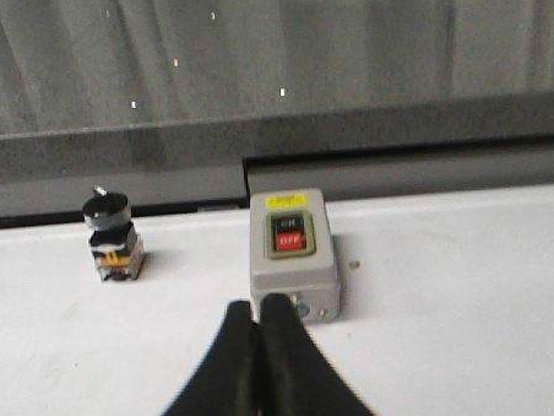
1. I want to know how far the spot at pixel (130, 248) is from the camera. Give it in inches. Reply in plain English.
In camera coordinates, the spot at pixel (130, 248) has a depth of 18.3 inches.
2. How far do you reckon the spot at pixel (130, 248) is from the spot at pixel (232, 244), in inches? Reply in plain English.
Measured in 3D, the distance from the spot at pixel (130, 248) to the spot at pixel (232, 244) is 3.4 inches.
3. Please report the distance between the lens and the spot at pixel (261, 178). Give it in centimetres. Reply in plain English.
The range from the camera to the spot at pixel (261, 178) is 54.4 centimetres.
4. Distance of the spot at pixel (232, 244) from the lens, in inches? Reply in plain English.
From the lens, the spot at pixel (232, 244) is about 19.9 inches away.
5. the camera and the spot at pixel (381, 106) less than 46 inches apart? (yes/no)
yes
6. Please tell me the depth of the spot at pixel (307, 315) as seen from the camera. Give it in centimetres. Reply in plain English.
Along the camera's viewing axis, the spot at pixel (307, 315) is 41.4 centimetres out.
